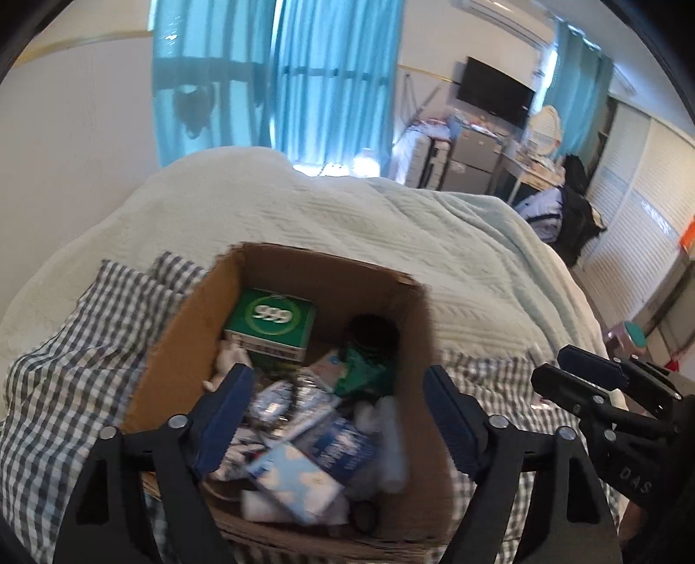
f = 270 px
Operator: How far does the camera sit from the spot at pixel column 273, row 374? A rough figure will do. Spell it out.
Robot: Thirty centimetres.
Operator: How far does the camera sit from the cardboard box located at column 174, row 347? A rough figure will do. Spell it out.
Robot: Twenty centimetres.
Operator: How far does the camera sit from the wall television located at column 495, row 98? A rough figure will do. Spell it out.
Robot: One hundred forty-eight centimetres.
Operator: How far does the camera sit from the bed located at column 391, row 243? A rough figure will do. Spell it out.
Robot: Fifty-five centimetres.
